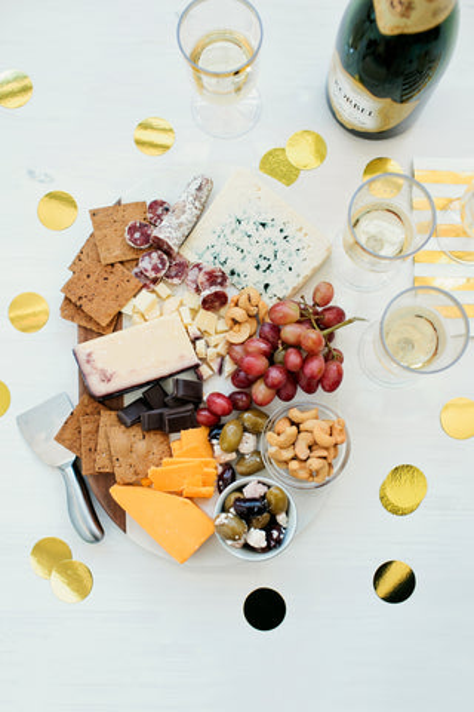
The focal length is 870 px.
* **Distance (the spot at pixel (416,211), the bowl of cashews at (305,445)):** 0.216 m
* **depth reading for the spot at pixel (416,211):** 0.716 m
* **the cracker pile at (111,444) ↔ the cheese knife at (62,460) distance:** 0.056 m
